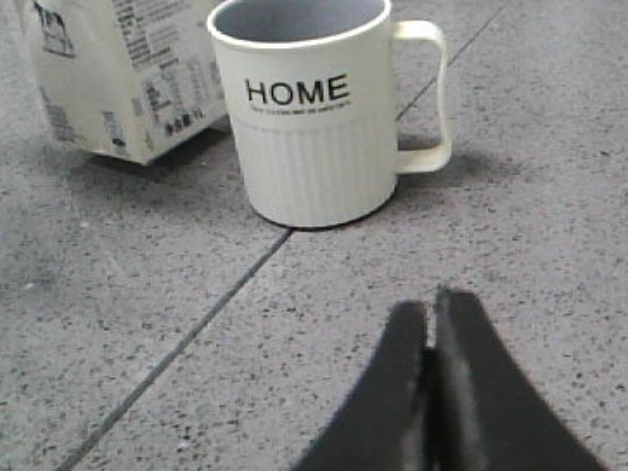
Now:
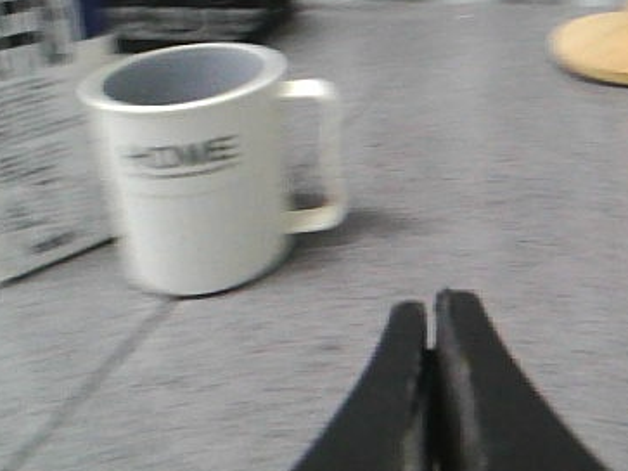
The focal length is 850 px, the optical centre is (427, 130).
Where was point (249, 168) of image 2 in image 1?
[366, 109]
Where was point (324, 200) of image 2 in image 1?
[431, 141]
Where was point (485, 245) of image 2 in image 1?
[594, 196]
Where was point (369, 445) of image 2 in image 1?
on the gripper
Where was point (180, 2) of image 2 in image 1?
out of view
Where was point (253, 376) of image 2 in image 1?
[368, 313]
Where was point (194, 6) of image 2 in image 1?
out of view
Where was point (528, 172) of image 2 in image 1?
out of view
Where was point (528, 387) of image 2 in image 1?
on the gripper
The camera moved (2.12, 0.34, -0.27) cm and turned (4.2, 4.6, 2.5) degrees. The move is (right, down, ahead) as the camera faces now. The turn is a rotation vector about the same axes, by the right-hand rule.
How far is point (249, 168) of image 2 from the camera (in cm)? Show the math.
In image 1: (366, 109)
Lens distortion: small
Without the rotation = (366, 109) rotated by (-4.2, -4.6, -2.5) degrees = (297, 176)
Parallax in x = 297 − 249 = 48 px
Pixels from centre = 297 − 427 = -130 px
Depth = (focal length × move right − pixels from centre × move ahead) / parallax = (850 × 2.12 − (-130) × (-0.27)) / 48 = (1802 − 35.1) / 48 = 1766.9 / 48 = 36.8 cm
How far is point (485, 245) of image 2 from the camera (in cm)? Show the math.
In image 1: (594, 196)
Lens distortion: small
Without the rotation = (594, 196) rotated by (-4.2, -4.6, -2.5) degrees = (529, 252)
Parallax in x = 529 − 485 = 44 px
Pixels from centre = 529 − 427 = 102 px
Depth = (focal length × move right − pixels from centre × move ahead) / parallax = (850 × 2.12 − 102 × (-0.27)) / 44 = (1802 − (-27.54)) / 44 = 1829.54 / 44 = 41.6 cm
